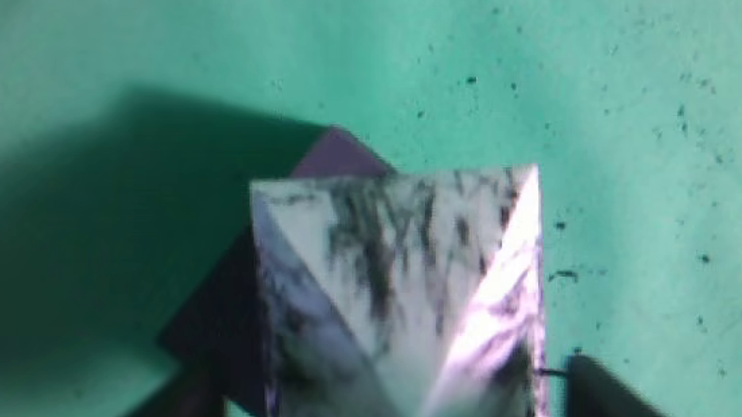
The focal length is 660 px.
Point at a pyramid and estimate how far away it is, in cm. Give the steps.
Location: (401, 309)
Edge pixels: (265, 318), (543, 300)
Apparent size = √((543 − 265)² + (318 − 300)²) = 279 px
Actual size ≈ 5.3 cm
Depth = focal length × actual size / apparent size = 660 × 5.3 / 279 = 12.5 cm
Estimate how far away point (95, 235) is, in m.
0.207
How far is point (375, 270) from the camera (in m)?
0.122
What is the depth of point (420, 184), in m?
0.125
